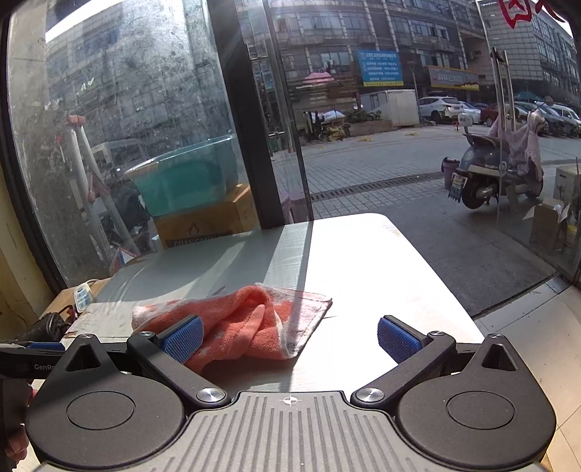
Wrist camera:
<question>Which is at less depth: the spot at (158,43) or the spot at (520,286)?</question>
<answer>spot at (158,43)</answer>
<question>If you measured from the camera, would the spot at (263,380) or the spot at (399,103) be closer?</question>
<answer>spot at (263,380)</answer>
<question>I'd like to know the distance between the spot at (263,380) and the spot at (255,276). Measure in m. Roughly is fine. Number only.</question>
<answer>0.20</answer>
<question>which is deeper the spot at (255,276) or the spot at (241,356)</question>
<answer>spot at (255,276)</answer>
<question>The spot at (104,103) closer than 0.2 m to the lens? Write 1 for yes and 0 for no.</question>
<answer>0</answer>
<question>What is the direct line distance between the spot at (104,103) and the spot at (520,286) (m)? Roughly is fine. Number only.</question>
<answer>2.05</answer>
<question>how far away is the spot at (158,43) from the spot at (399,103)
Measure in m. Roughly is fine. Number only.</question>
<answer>5.58</answer>
